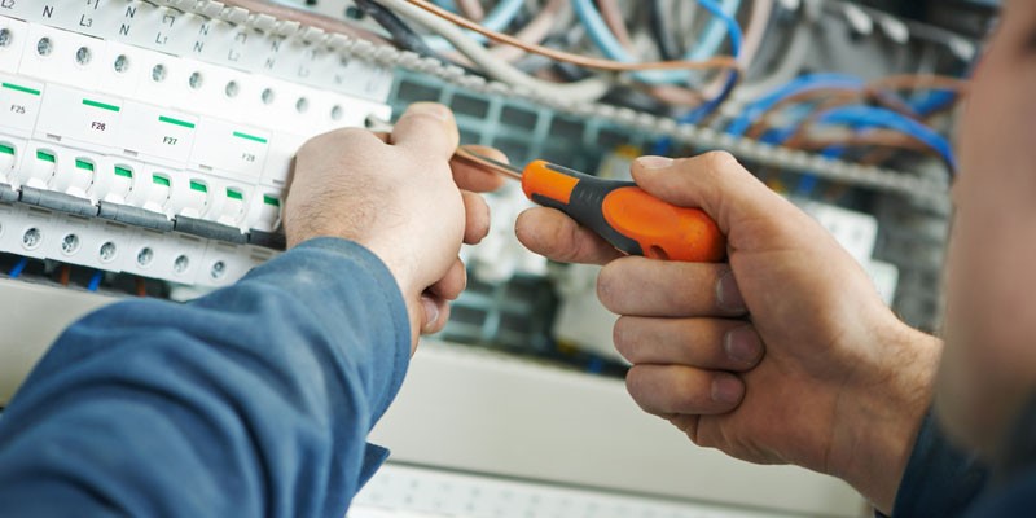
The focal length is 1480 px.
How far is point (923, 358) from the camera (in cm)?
77.7
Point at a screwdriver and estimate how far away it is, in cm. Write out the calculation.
Location: (615, 210)
Edges: (457, 150), (724, 251)
Apparent size = √((724 - 457)² + (251 - 150)²) = 285 px
Real size ≈ 14.5 cm
Depth = focal length × real size / apparent size = 1480 × 14.5 / 285 = 75.3 cm
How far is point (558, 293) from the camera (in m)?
0.965
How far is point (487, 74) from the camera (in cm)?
85.8
